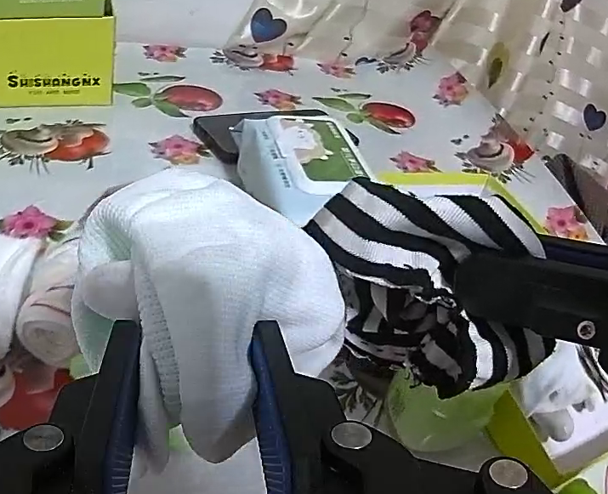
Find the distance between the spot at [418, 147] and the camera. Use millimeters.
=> 579 millimeters
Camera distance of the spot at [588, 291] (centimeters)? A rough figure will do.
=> 11 centimeters
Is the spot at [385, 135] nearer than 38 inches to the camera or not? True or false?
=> True
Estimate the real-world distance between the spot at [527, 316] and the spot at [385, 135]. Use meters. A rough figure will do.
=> 0.48 meters
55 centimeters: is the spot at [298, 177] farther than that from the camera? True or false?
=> False
